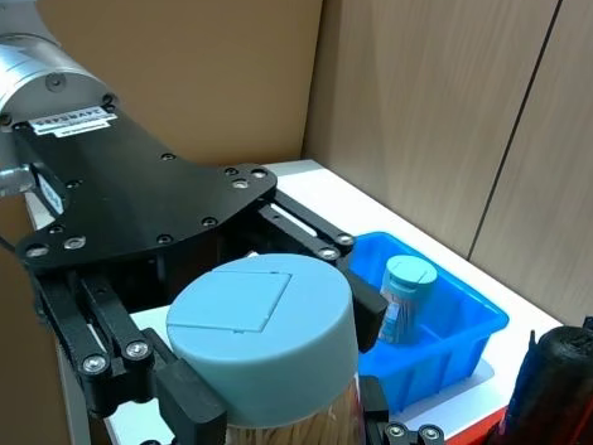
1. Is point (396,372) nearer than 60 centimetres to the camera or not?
Yes
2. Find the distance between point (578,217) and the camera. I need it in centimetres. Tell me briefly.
The depth of point (578,217) is 55.6 centimetres.
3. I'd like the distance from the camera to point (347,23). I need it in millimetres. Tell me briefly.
Point (347,23) has a depth from the camera of 797 millimetres.
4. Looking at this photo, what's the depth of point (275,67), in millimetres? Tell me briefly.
Point (275,67) lies at roughly 836 millimetres from the camera.
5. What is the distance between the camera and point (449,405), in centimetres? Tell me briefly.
In this image, the depth of point (449,405) is roughly 45.1 centimetres.
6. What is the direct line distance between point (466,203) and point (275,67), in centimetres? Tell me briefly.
The actual distance between point (466,203) and point (275,67) is close to 38.5 centimetres.
